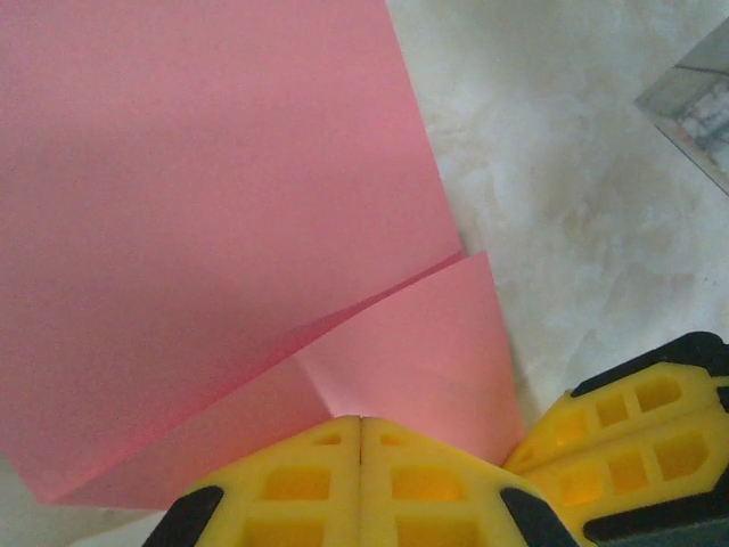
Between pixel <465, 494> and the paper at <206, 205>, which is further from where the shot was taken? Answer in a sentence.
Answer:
Looking at the paper at <206, 205> and pixel <465, 494>, the one further back is the paper at <206, 205>.
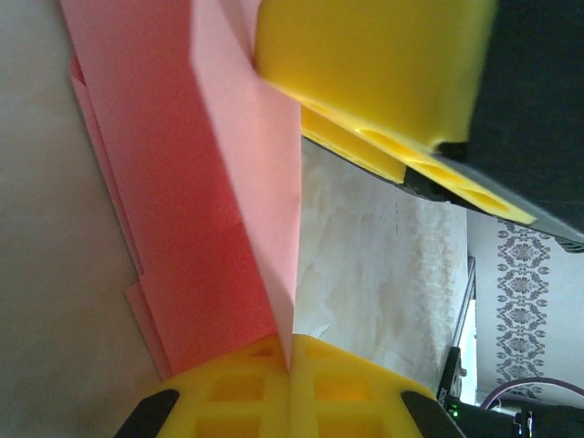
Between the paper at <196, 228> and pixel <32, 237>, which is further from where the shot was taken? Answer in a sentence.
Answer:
Looking at pixel <32, 237> and the paper at <196, 228>, the one further back is the paper at <196, 228>.
